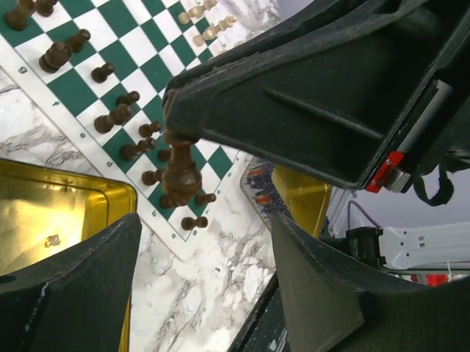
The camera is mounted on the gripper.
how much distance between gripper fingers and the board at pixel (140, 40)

12.3 inches.

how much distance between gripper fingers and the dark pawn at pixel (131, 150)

8.1 inches.

